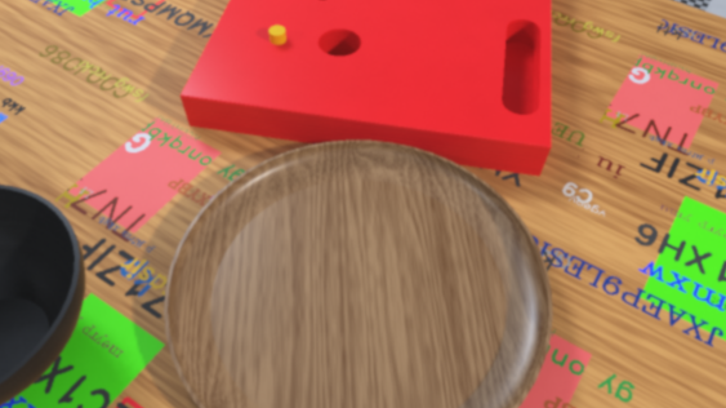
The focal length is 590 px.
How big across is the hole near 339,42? 2.7 cm
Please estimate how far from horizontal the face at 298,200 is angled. 0 degrees
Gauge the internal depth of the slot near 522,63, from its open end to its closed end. 1.7 cm
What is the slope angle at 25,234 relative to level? 58 degrees
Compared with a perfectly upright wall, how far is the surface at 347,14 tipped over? 90 degrees
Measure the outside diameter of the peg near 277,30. 1.0 cm
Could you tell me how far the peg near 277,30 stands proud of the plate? 0.7 cm
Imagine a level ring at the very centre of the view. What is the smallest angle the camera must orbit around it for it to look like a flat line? 52 degrees
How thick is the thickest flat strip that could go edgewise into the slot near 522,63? 2.1 cm
